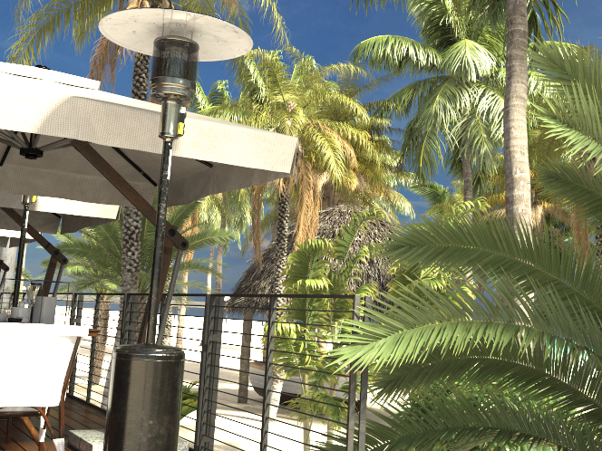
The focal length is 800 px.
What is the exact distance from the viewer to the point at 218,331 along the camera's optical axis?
5.00m

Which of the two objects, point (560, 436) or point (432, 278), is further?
point (432, 278)

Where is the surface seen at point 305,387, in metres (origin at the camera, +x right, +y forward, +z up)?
(0.08, 13.47, -2.67)

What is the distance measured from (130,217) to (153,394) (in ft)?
51.0

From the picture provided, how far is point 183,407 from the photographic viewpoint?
621 inches

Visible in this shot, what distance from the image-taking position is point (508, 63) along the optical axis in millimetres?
11922

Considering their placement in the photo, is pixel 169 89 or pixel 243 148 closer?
pixel 169 89

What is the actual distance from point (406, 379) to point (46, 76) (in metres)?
3.08

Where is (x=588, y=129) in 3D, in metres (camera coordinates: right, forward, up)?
(1.24, 3.39, 0.41)

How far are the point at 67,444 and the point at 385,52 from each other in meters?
24.3

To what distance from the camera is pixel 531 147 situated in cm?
2030

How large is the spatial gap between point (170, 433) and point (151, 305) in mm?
545

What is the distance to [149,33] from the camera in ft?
12.5

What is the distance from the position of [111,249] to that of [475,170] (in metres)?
15.9

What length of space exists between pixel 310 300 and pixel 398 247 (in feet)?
26.5

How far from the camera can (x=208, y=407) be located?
515cm

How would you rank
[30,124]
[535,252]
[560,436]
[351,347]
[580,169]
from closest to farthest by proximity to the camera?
[351,347]
[30,124]
[560,436]
[535,252]
[580,169]

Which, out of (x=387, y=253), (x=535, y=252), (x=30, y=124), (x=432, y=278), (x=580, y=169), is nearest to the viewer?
(x=30, y=124)

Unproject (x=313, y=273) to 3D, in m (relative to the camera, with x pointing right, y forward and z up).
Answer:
(0.21, 13.37, -0.80)

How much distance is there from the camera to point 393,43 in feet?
93.0

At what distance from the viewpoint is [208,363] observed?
200 inches

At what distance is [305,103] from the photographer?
71.2ft

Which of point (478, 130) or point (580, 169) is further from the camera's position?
point (478, 130)
